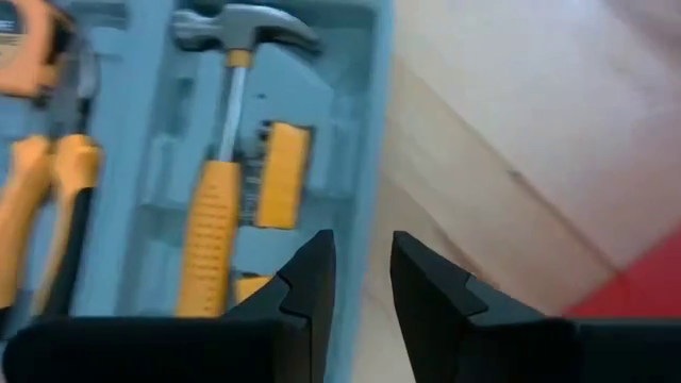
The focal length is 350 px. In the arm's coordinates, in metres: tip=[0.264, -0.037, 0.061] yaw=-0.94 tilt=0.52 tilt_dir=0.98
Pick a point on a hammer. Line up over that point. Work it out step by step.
Hammer: pixel (221, 202)
Going straight down, the gripper lands at: (387, 245)
Offset right in the image ≈ -0.075 m
Offset up in the image ≈ 0.020 m
Image right, in the arm's axes = (cos(yaw), sin(yaw)) = (cos(-0.94), sin(-0.94)) = (0.590, -0.808)
Image up, in the arm's axes = (-sin(yaw), cos(yaw)) = (0.808, 0.590)
Move = offset right · image right + offset up · image up = -0.075 · (0.590, -0.808) + 0.020 · (0.808, 0.590) = (-0.028, 0.072) m
New position = tip + move = (0.264, -0.037) + (-0.028, 0.072) = (0.236, 0.035) m
Distance to move = √((-0.028)² + 0.072²) = 0.077 m
Lined up to begin with (within 0.02 m)? 0.077 ≥ 0.02, so no
